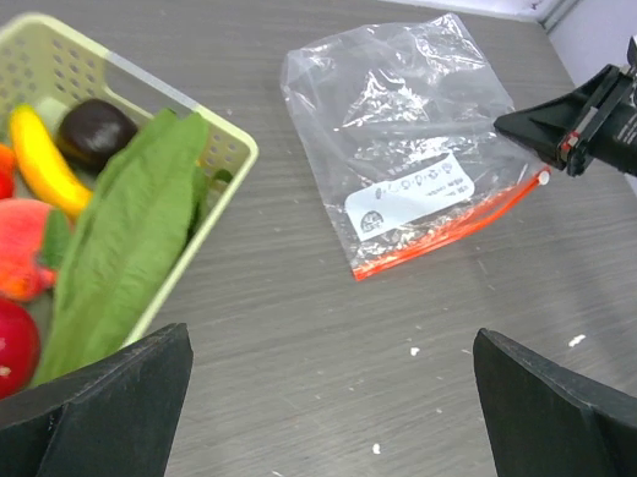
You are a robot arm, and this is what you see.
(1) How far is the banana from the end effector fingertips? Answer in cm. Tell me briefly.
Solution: I'd put it at 32.9 cm.
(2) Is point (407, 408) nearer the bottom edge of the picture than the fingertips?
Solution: Yes.
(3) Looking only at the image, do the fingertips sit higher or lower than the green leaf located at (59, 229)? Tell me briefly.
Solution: The fingertips are lower in the image.
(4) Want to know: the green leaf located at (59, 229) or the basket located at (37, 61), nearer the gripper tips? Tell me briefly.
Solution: The green leaf is the nearer one.
